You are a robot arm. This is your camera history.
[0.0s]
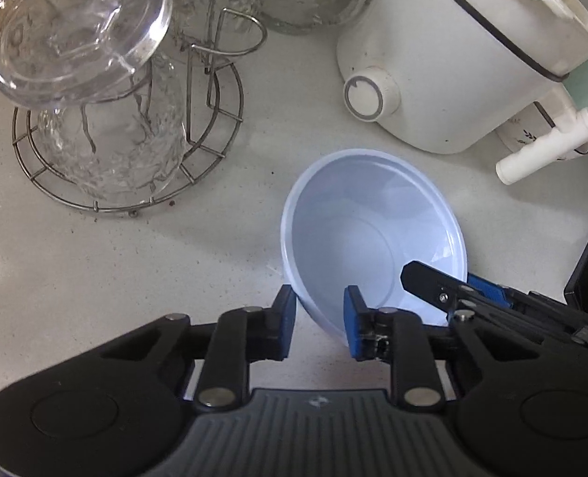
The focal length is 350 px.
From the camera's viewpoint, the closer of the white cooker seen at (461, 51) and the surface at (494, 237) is the white cooker seen at (461, 51).
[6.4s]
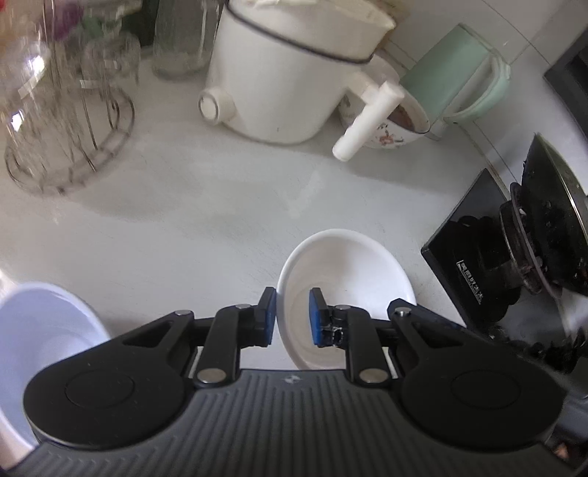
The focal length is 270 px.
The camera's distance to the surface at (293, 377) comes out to 6 cm.
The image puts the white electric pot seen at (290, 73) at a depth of 22 cm.
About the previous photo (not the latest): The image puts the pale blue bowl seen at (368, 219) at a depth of 23 cm.
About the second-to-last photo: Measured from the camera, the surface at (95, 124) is 12 cm away.
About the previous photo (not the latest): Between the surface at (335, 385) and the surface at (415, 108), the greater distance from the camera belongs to the surface at (415, 108).
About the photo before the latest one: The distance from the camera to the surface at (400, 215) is 23 cm.
